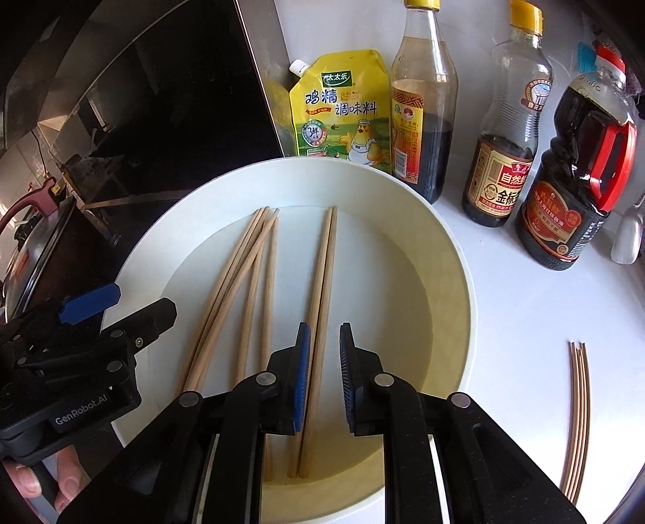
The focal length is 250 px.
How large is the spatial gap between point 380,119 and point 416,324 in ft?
0.77

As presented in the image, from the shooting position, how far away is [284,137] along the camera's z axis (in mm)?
268

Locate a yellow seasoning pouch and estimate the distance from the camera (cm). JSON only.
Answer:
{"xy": [339, 109], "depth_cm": 25.6}

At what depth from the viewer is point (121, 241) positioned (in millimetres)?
269

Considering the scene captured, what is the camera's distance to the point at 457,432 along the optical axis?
0.05 metres

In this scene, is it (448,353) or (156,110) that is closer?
(448,353)

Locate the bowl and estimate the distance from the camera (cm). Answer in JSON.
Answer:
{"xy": [452, 258], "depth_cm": 14.2}

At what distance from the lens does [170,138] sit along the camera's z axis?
0.900ft

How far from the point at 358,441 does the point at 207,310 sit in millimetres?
163

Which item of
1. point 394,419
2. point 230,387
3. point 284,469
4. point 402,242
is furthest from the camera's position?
point 402,242

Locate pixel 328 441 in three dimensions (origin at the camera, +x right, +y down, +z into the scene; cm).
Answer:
(0.3, 11.2, 13.9)

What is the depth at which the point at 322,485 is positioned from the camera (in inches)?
4.54

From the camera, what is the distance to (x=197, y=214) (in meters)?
0.24

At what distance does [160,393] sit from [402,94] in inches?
13.52

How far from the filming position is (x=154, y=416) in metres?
0.15

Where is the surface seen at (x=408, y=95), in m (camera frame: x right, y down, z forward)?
(0.074, -0.158, 0.167)

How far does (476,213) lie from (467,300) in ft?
0.56

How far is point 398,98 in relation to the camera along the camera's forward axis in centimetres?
17.7

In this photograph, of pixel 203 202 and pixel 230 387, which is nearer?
pixel 230 387
